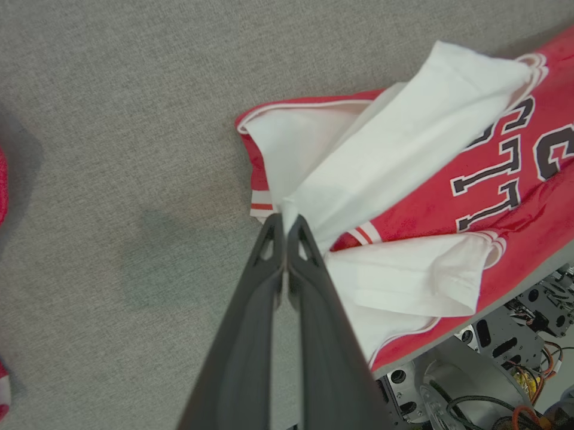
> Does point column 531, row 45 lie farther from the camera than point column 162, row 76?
Yes
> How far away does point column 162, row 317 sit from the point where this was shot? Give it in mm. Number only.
193
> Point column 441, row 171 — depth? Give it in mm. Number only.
214
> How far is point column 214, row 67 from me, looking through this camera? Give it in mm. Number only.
169
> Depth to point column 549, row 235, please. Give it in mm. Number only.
245
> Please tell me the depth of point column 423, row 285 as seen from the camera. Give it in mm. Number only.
204
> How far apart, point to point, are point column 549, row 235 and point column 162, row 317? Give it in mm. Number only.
312
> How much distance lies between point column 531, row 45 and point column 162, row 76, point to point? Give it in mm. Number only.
267
